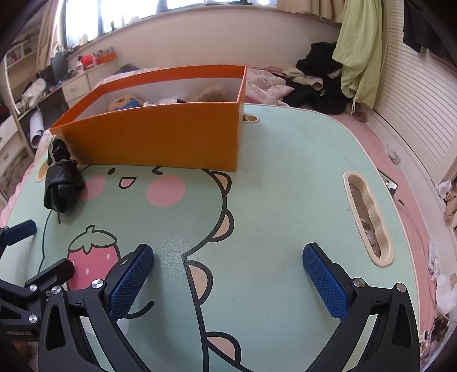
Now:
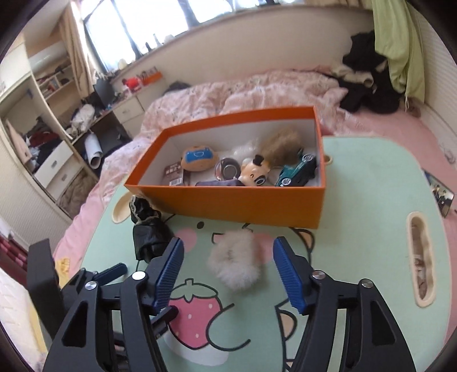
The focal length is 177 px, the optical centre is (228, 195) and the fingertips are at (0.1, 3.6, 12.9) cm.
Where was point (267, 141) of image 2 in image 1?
[192, 95]
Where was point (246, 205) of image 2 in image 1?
[153, 135]
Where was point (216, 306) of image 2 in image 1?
[114, 256]
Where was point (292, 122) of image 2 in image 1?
[221, 80]
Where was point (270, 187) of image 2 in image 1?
[176, 106]
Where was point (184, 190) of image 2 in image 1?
[99, 119]
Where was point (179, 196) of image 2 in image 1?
[94, 131]
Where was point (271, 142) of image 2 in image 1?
[196, 94]
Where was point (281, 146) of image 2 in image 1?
[205, 96]
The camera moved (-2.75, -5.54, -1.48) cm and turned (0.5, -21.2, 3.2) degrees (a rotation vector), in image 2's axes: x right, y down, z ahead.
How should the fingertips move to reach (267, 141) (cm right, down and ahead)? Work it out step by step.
In image 1: (192, 95)
Lens distortion: too large to triangulate
Depth ≈ 21.3 cm
Right of the camera ≈ 4.9 cm
Down from the camera ≈ -6.8 cm
From the fingertips = (right, down, depth) - fingertips = (4.9, -6.8, 21.3) - (0.1, 3.6, 12.9) = (4.8, -10.4, 8.4) cm
Between the fingers? no
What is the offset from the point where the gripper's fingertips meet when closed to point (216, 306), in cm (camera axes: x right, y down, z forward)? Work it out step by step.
In image 1: (114, 256)
Lens distortion: too large to triangulate
Depth ≈ 14.6 cm
Right of the camera ≈ -1.1 cm
Down from the camera ≈ 10.7 cm
From the fingertips = (right, down, depth) - fingertips = (-1.1, 10.7, 14.6) - (0.1, 3.6, 12.9) = (-1.2, 7.1, 1.7) cm
Between the fingers? no
